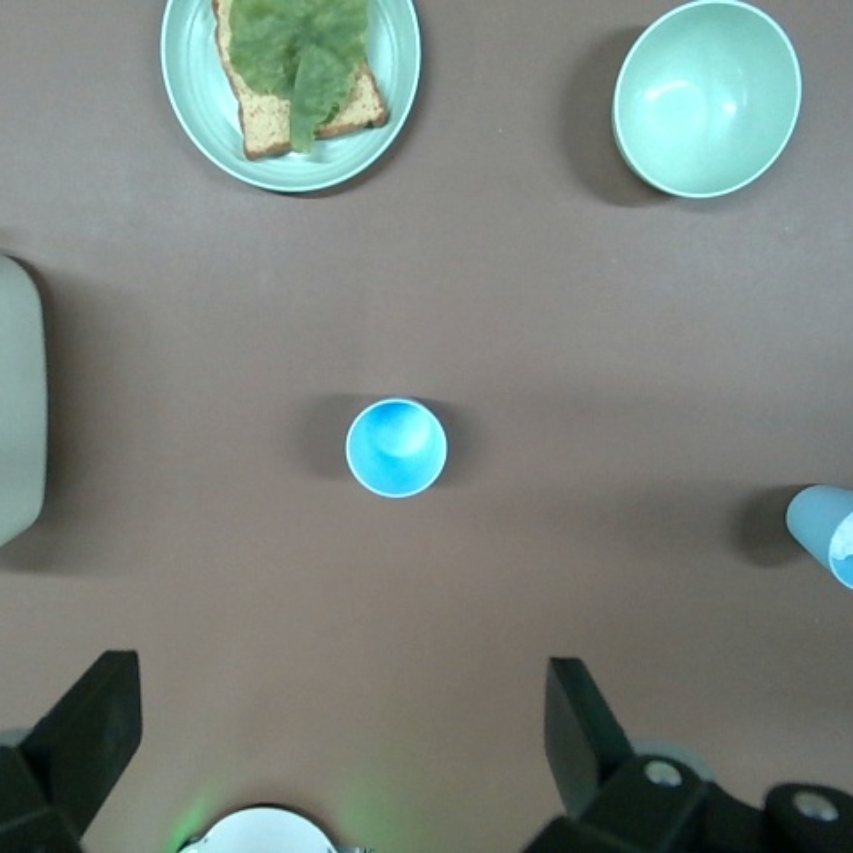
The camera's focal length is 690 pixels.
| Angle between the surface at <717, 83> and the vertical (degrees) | 73 |
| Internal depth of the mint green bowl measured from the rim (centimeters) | 3.4 |
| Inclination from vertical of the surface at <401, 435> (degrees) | 82 |
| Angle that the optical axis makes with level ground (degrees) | 78 |
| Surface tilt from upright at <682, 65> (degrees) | 66 |
